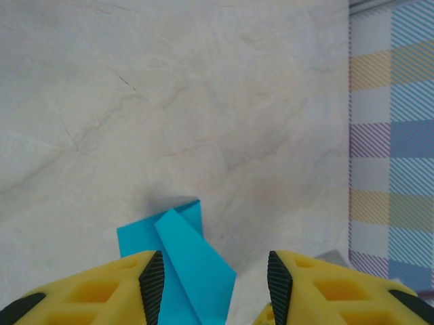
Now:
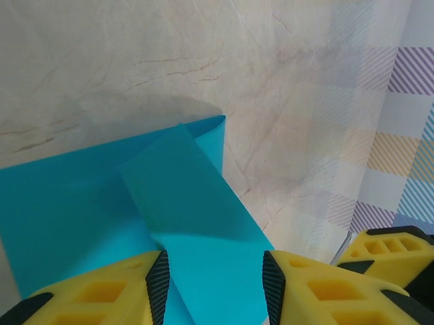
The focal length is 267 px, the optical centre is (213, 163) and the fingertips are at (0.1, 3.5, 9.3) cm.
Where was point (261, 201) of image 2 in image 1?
[232, 245]
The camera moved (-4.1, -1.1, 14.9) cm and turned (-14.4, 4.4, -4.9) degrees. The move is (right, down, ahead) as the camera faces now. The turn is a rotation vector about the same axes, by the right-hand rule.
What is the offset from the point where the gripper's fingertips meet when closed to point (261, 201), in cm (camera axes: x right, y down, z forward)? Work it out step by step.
Same point in image 1: (232, 245)
Lens distortion: small
With the camera's turn undone = (232, 245) rotated by (14.4, -4.4, 4.9) degrees = (207, 176)
Parallax in x = 207 − 261 = -54 px
Pixels from centre = 207 − 213 = -6 px
Depth = (focal length × move right − pixels from centre × move ahead) ÷ parallax = (267 × (-4.1) − (-6) × 14.9) ÷ (-54) = (-1094.7 − (-89.4)) ÷ (-54) = -1005.3 ÷ (-54) = 18.6 cm
Right of the camera = (x − centre x) × depth ÷ focal length = (261 − 213) × 18.6 ÷ 267 = 3.3 cm
Down from the camera = (y − centre y) × depth ÷ focal length = (201 − 163) × 18.6 ÷ 267 = 2.6 cm
From the fingertips = (right, down, depth) − fingertips = (3.3, 2.6, 18.6) − (0.1, 3.5, 9.3) = (3.2, -0.9, 9.3) cm
Between the fingers? no
